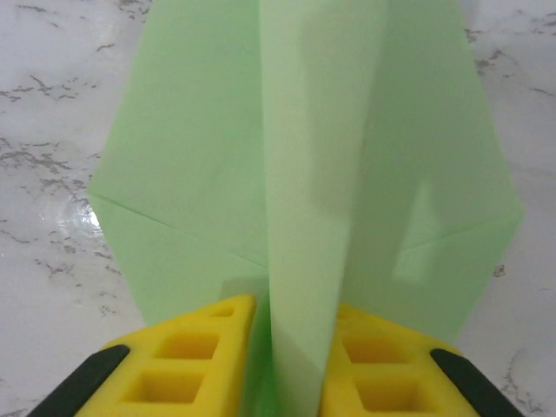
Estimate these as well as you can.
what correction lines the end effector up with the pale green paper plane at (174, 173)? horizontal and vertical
2.8 centimetres to the left, 3.6 centimetres up.
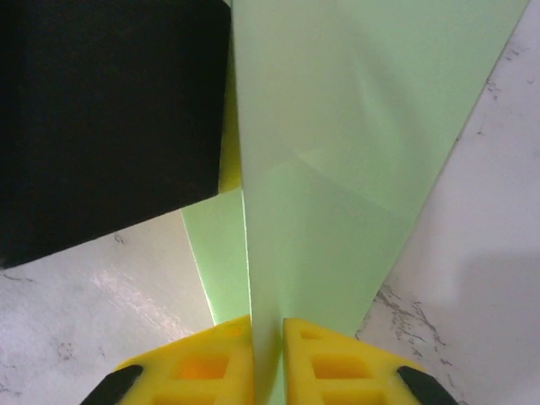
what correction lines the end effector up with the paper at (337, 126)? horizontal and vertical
2.0 centimetres to the right, 5.1 centimetres up.
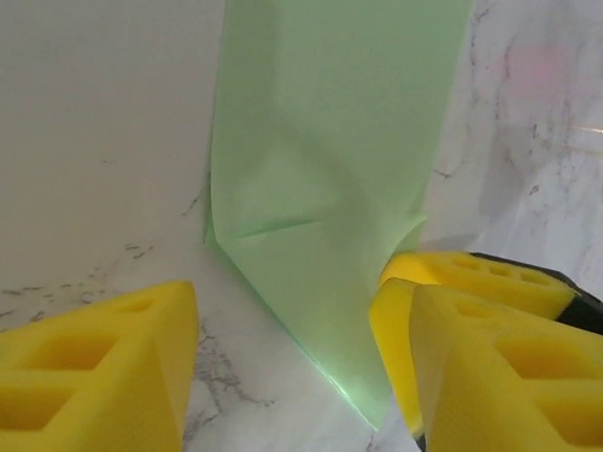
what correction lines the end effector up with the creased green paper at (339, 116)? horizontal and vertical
0.9 centimetres to the right, 1.7 centimetres up.
